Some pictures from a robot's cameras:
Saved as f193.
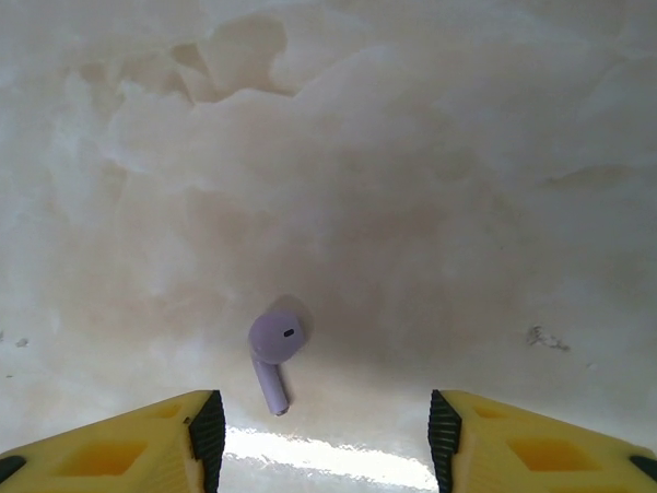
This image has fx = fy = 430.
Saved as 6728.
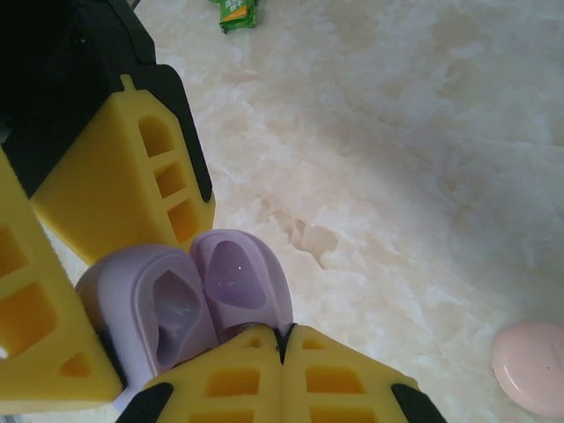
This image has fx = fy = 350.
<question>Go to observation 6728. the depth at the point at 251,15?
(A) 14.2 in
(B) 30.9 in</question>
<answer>A</answer>
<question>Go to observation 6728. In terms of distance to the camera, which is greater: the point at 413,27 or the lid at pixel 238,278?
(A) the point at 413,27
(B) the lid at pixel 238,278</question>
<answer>A</answer>
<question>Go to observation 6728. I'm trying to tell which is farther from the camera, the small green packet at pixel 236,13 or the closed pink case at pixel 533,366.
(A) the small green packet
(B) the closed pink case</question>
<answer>A</answer>
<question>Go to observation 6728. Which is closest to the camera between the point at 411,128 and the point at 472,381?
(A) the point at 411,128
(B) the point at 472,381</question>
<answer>B</answer>
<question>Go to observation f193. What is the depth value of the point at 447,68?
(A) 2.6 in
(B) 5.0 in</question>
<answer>B</answer>
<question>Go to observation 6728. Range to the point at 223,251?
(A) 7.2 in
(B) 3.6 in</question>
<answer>B</answer>
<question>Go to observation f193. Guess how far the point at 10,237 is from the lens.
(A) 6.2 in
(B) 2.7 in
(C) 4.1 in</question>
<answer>A</answer>
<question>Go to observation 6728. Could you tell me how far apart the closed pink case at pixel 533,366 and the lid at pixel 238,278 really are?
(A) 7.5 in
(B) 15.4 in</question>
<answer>A</answer>
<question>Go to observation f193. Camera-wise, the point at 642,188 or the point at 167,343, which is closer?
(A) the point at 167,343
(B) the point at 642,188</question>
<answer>B</answer>
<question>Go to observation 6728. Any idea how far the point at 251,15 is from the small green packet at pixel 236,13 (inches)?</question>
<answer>0.6 in</answer>
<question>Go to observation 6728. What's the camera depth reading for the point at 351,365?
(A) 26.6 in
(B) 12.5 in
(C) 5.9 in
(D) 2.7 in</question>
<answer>D</answer>
